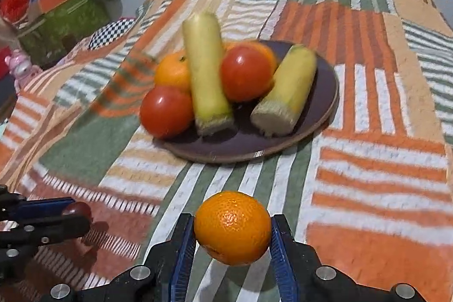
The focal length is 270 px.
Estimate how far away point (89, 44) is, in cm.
86.7
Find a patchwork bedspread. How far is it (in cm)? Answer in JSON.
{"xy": [419, 186], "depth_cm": 16.5}
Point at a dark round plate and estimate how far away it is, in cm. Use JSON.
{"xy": [241, 143], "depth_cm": 22.6}
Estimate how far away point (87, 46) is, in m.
0.87
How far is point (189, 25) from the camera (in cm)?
21.9
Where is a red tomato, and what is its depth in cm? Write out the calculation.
Position in the image: (166, 112)
Edge pixels: (139, 112), (193, 112)
Span in pixels = 193 - 139 = 54 px
True span ~ 4.8 cm
Distance = focal length * true span / span in pixels = 270 * 4.8 / 54 = 24.0 cm
